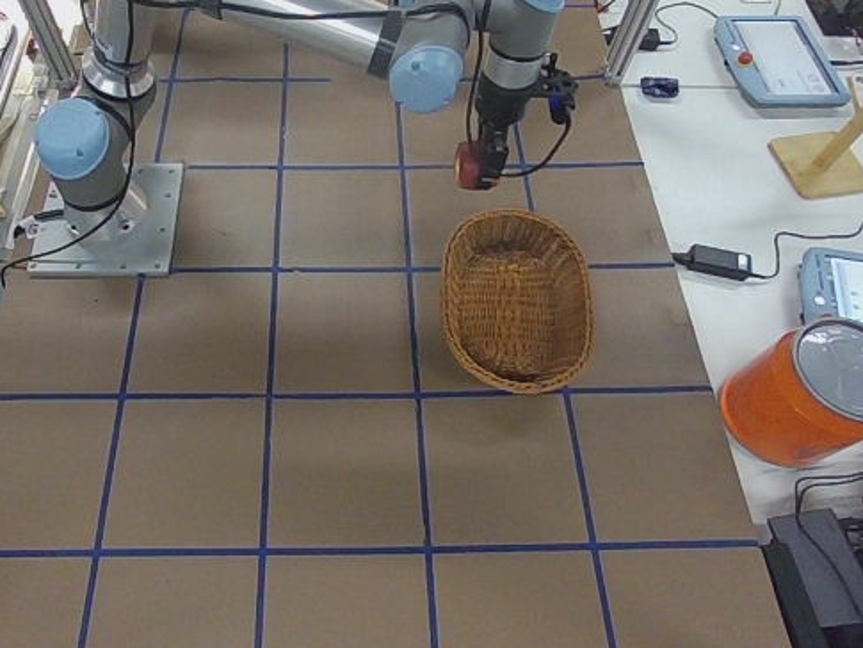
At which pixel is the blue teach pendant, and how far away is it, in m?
(776, 61), 1.514 m
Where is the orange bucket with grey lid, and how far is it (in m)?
(817, 390), 0.920 m
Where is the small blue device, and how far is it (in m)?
(650, 86), 1.494 m
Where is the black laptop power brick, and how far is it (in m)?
(728, 264), 1.248 m
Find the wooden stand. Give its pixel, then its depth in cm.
(817, 164), 137.6 cm
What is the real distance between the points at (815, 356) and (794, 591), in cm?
33.0
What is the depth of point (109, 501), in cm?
98.0
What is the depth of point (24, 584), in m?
0.928
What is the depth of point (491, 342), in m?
1.090
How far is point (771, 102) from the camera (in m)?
1.452
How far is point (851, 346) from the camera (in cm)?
95.6
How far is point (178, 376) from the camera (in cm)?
108.5
